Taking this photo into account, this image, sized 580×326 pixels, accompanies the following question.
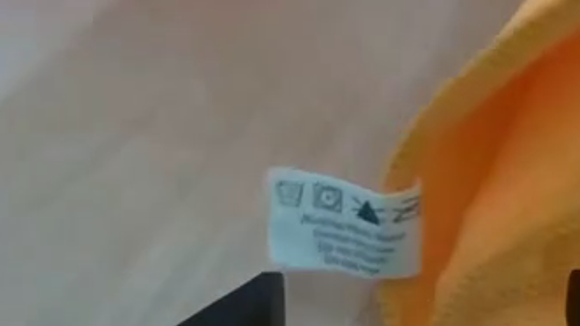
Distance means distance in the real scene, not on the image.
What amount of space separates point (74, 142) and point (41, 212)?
18 mm

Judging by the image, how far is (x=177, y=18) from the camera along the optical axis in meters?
0.158

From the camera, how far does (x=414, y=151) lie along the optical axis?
0.091 m

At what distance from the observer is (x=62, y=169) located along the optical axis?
136 mm

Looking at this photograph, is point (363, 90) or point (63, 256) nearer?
point (63, 256)

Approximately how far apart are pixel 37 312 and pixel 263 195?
5.2 centimetres

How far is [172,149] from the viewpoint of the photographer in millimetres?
140

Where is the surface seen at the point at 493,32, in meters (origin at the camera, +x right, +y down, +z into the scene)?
(0.060, -0.039, 0.163)

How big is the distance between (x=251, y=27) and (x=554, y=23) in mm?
99

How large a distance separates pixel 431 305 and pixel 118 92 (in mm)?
91

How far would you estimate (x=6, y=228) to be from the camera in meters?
0.130

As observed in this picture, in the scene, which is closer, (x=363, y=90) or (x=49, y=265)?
(x=49, y=265)

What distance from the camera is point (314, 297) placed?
0.124 m

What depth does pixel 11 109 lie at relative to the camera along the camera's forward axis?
14.3 centimetres

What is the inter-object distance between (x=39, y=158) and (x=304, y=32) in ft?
0.237

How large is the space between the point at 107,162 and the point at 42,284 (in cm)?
3.0

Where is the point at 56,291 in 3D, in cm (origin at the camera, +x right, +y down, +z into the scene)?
(-4.7, 2.7, 12.3)

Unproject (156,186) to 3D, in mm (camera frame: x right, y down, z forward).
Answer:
(-30, 6, 135)

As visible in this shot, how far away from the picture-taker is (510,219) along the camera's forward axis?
94 mm

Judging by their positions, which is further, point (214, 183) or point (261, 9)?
point (261, 9)

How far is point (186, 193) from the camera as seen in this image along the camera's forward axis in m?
0.135
